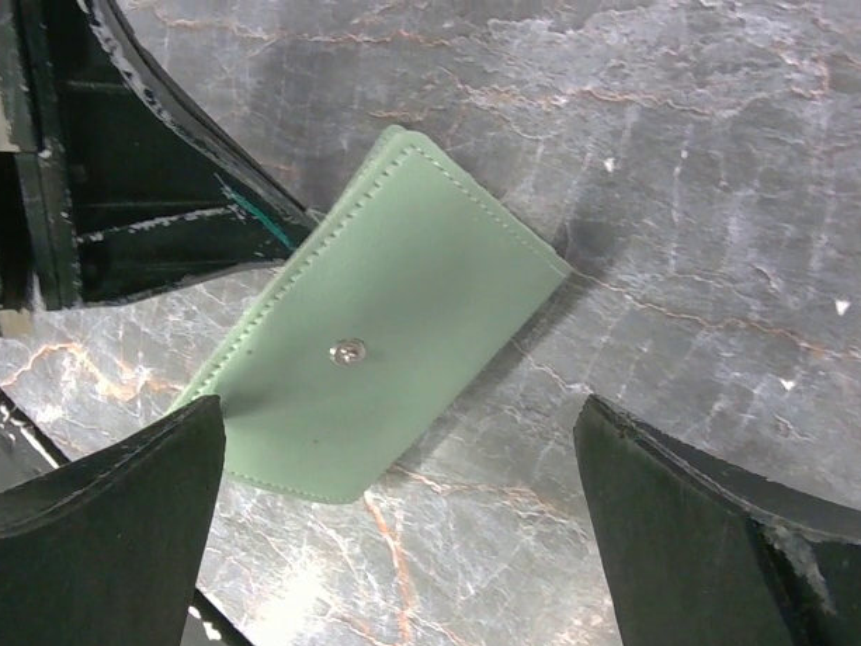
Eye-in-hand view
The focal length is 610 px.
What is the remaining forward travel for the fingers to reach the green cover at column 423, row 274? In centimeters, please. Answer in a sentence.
The green cover at column 423, row 274 lies ahead of the gripper tips, along the gripper axis, by 2.6 centimeters.

